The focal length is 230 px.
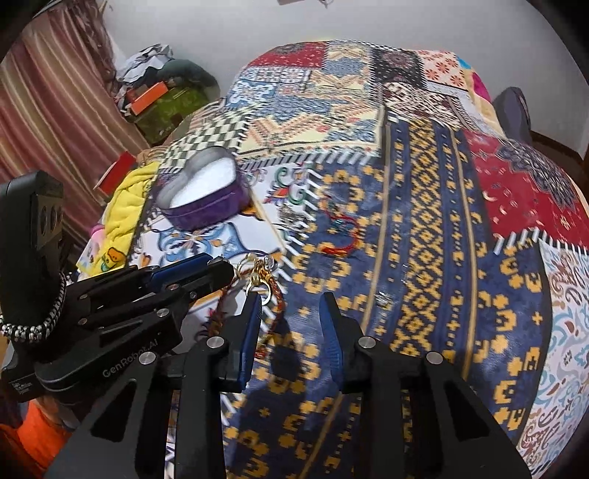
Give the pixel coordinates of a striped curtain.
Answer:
[44, 121]

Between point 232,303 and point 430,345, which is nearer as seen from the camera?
point 430,345

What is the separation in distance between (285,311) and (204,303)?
0.221ft

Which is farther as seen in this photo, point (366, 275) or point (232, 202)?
point (232, 202)

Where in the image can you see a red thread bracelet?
[340, 235]

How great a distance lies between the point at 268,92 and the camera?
50.8 cm

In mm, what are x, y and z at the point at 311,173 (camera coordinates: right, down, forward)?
(22, -65, 202)

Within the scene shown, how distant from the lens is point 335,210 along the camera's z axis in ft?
0.616

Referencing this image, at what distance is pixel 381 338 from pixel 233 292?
0.112 metres

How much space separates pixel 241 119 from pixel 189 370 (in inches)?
12.15

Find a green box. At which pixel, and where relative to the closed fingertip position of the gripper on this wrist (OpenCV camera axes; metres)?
(165, 107), offset (-0.831, -0.973, 1.057)

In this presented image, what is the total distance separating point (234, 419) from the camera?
0.108 metres

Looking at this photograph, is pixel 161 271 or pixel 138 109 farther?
pixel 138 109

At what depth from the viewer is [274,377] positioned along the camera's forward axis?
0.411ft

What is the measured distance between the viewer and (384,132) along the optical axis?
0.182 meters

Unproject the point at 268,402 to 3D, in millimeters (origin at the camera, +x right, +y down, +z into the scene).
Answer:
(-11, 97, 115)

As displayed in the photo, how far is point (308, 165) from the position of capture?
8.04 inches

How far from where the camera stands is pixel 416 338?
0.104m

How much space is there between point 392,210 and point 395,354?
0.129m

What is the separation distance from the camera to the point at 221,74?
1.291 m
